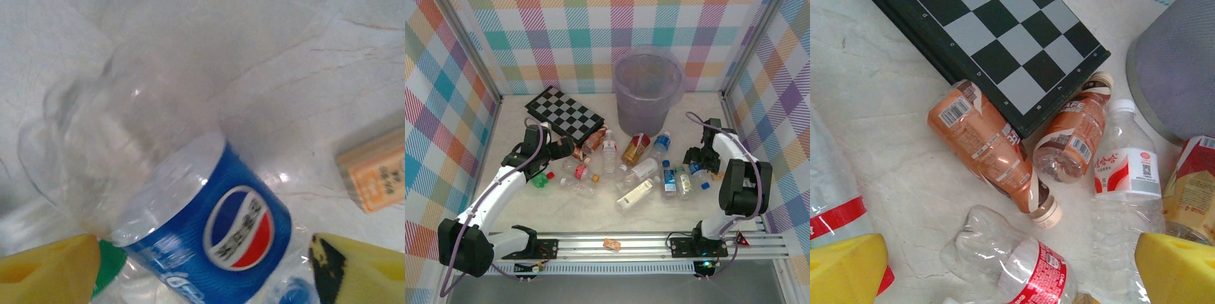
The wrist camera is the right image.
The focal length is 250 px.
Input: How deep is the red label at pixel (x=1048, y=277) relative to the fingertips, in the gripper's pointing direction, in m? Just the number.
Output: 0.068
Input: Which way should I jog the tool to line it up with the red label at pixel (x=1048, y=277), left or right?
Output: right
